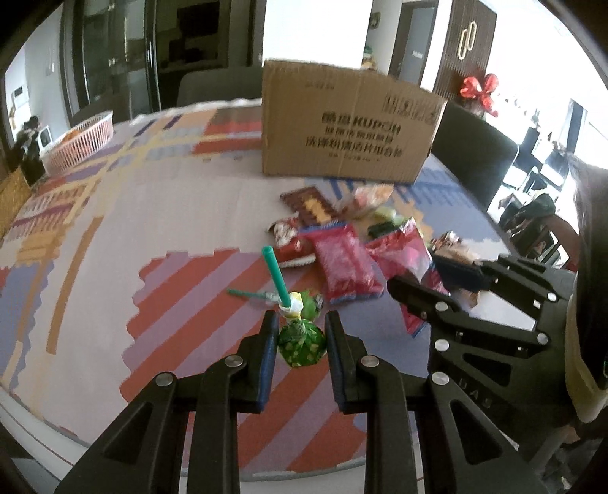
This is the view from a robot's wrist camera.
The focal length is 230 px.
Of the two, pixel column 348, row 154 and the green lollipop seen at column 302, row 342, which one is farther back? pixel column 348, row 154
Distance of pixel column 429, row 92 from the lens? In m, please. about 0.20 metres
Find the distance between pixel column 457, row 338 and the camera. In m, please. about 0.09 metres
how much behind pixel column 293, row 369 is pixel column 420, row 144
In m, please. about 0.11 metres
Tell me how far into the scene pixel column 175, row 238 sits, measured from the camera. In m, please. about 0.22 metres
what depth is pixel column 209, row 259 at
In m, please. about 0.20 metres
Could you tell me how far apart pixel column 209, row 259 and the green lollipop seen at column 302, row 342 really are? In m, please. about 0.14 metres
